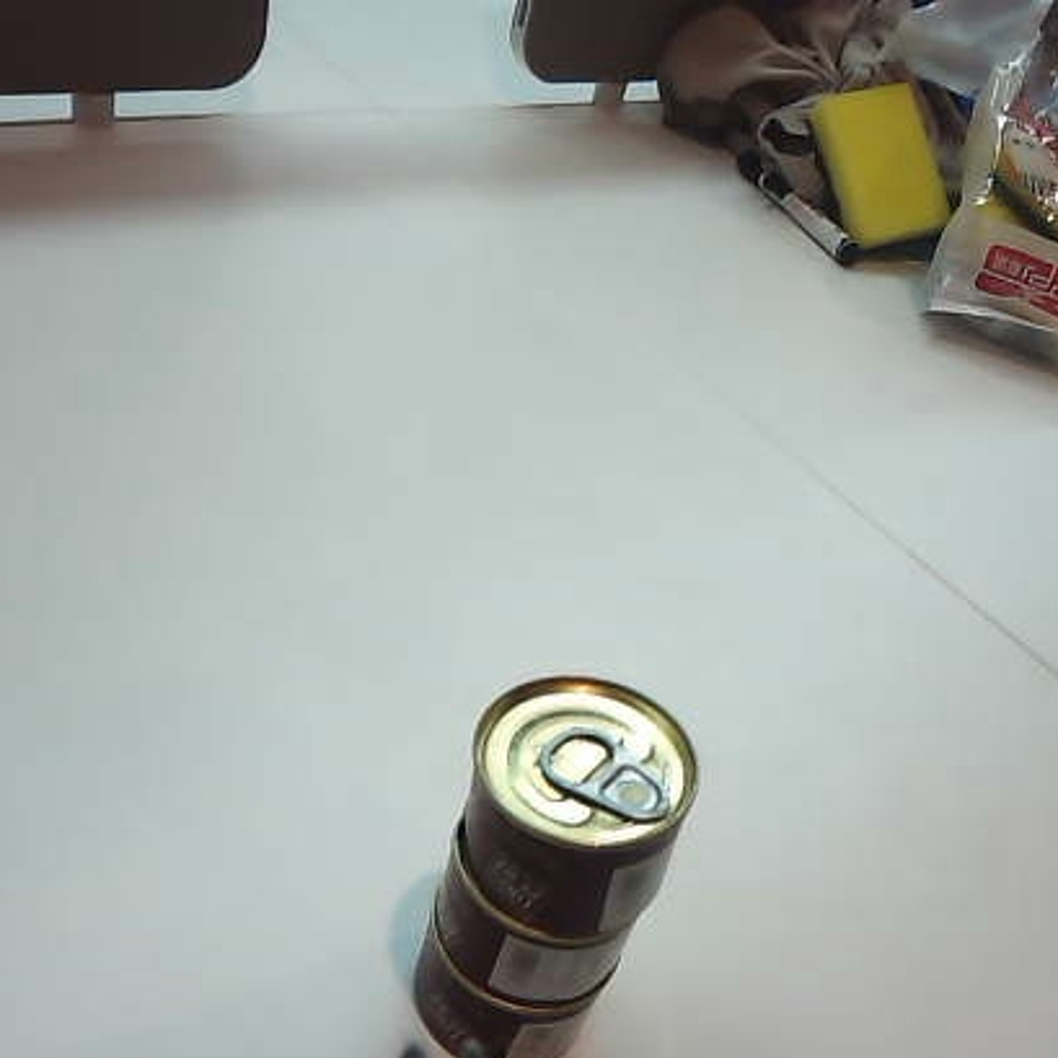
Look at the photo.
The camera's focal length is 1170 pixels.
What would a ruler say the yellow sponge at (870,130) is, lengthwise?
4.1 in
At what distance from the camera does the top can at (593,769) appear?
10.9 in
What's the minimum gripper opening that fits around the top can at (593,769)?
2.1 in
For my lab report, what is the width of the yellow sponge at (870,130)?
2.9 in
